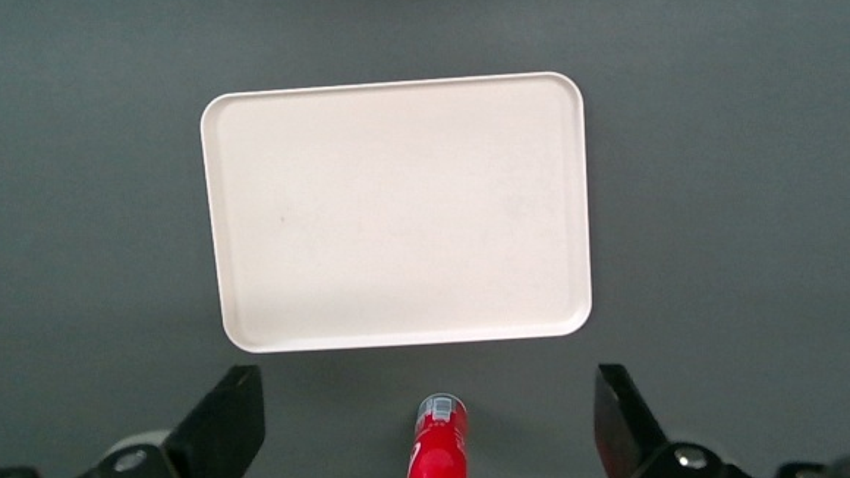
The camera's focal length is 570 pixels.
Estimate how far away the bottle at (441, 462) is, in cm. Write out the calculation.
Real span ~ 5.0 cm
Edges: (409, 462), (465, 463)
Span in the image = sqrt((465 - 409)**2 + (463 - 462)**2) = 56 px
Depth = focal length * real span / span in the image = 570 * 5.0 / 56 = 50.9 cm
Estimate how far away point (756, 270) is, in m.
0.581
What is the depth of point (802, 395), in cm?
59.6
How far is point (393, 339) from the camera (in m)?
0.590
